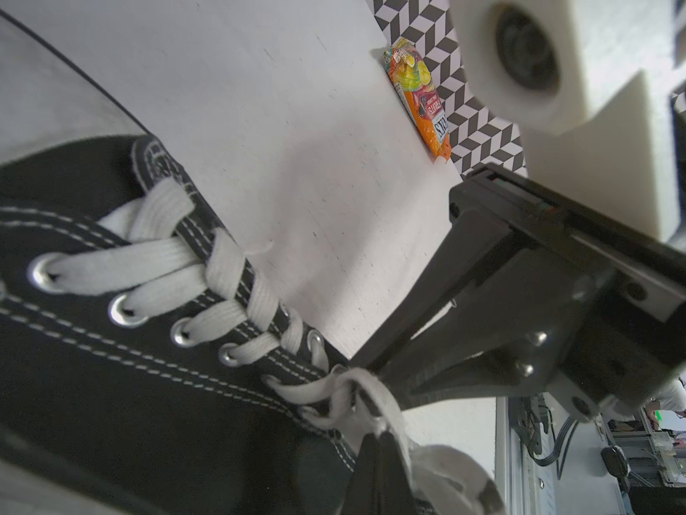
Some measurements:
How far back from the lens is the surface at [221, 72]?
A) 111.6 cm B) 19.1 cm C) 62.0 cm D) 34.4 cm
B
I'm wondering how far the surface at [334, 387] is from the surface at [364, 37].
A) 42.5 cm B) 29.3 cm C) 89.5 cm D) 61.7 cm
A
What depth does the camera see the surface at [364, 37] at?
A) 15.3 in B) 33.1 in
A
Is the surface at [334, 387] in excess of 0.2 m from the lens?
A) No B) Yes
A
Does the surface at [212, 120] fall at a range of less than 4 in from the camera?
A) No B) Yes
A
